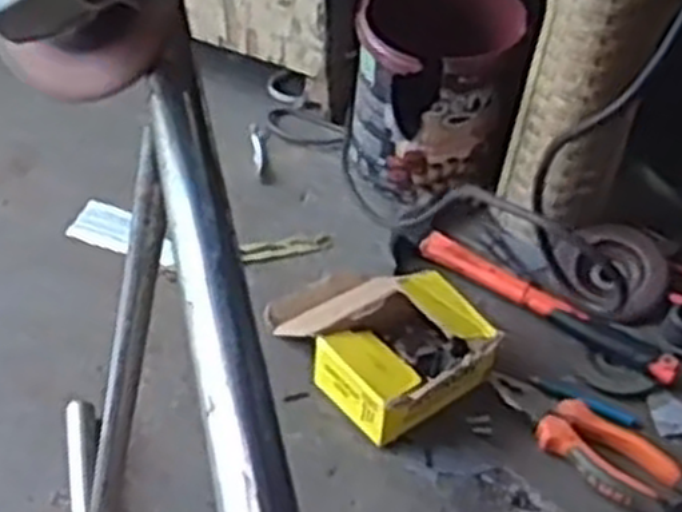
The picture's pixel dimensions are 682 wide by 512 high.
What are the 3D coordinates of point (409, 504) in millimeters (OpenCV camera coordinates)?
(48, 177, 755)

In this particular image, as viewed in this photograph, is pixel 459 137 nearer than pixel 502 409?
No

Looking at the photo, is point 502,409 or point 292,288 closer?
point 502,409

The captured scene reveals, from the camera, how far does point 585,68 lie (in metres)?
0.83

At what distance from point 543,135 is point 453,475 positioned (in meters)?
0.29

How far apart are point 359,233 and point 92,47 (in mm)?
542

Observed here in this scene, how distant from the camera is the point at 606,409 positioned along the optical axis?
32.20 inches

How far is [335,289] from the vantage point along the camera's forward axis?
0.88m

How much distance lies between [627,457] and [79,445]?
1.307ft

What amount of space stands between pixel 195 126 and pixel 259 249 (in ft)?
1.74

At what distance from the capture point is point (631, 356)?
0.85 metres

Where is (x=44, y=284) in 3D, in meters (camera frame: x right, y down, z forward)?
(-0.251, 0.024, 0.887)

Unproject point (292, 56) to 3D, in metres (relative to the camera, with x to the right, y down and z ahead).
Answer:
(-0.046, -0.186, 1.016)

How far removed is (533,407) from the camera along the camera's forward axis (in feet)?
2.64

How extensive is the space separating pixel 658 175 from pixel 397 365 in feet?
1.10

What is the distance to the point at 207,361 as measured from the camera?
12.32 inches

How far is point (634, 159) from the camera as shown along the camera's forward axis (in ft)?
3.23

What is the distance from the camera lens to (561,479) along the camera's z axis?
772 millimetres

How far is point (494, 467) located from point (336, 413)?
12.3cm

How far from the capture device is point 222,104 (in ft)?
3.46
